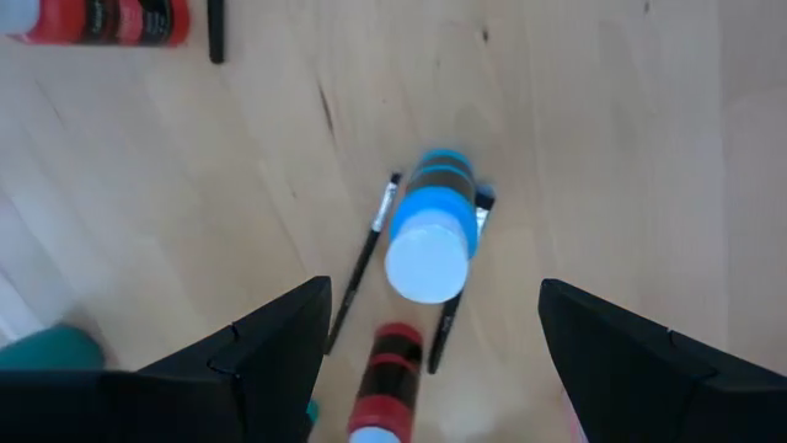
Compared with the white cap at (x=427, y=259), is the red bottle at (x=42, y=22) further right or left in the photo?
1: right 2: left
2
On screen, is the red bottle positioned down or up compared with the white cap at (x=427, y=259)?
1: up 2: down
1
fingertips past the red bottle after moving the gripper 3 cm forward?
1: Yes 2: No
2
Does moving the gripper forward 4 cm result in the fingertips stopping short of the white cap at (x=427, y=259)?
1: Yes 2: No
2
